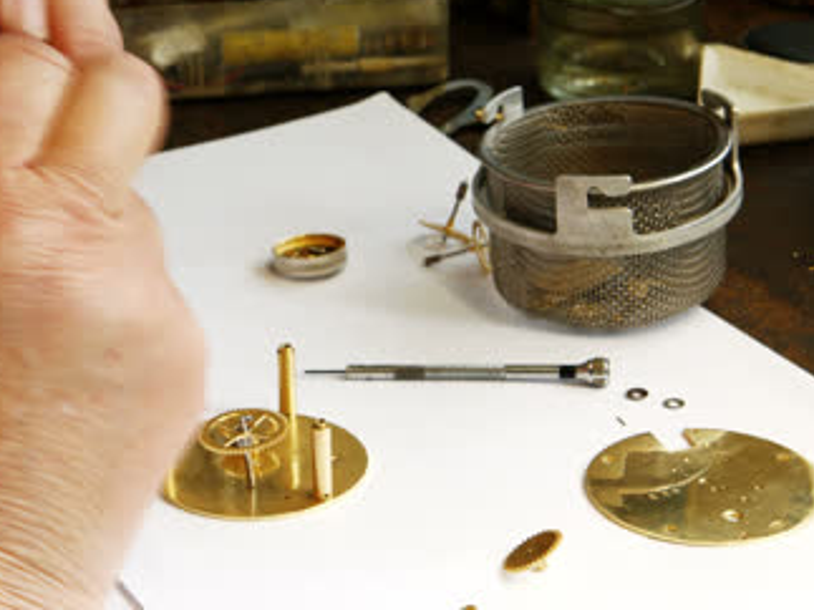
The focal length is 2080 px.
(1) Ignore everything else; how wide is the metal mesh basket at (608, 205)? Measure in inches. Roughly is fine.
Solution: It's about 3 in across.
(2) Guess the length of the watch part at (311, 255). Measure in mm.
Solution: It measures roughly 26 mm.
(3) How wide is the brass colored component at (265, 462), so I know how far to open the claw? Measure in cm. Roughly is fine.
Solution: roughly 6 cm
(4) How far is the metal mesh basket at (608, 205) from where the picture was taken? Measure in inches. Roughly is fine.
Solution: 25 in, roughly.
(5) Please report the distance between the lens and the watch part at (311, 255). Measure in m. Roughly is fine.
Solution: That's 0.72 m.
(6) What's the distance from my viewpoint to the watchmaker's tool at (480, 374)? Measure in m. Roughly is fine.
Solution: About 0.64 m.
